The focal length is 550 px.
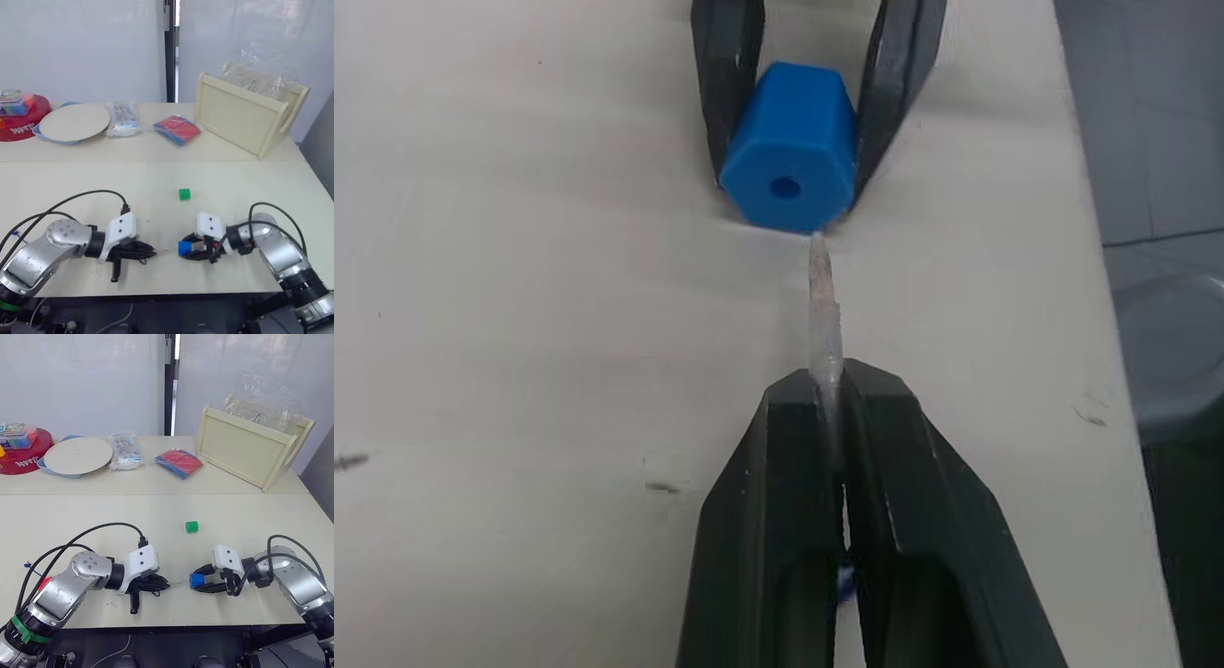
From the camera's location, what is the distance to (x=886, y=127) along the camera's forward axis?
0.407 ft

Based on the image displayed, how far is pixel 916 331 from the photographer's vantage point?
12.3cm

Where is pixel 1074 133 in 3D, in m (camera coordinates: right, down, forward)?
(0.086, -0.058, 0.158)

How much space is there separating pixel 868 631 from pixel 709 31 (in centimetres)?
12.2

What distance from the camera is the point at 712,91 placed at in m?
0.124

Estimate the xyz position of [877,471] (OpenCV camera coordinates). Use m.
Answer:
(0.012, 0.016, 0.065)

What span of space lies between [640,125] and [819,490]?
11.8cm

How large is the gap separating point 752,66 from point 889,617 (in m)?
0.119

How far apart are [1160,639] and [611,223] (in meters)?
0.141

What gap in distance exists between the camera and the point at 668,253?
128 mm

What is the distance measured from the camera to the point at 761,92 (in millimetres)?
122

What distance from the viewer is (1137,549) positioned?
0.105 meters

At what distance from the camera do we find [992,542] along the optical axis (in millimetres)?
61

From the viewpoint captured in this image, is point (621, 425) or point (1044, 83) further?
point (1044, 83)

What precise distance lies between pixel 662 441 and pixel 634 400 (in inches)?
0.43

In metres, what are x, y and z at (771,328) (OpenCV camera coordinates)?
(-0.002, -0.001, 0.121)

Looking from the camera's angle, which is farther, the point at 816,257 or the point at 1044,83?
the point at 1044,83

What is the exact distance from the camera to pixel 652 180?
13.8 centimetres

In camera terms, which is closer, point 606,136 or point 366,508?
point 366,508

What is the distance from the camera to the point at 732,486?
0.068m
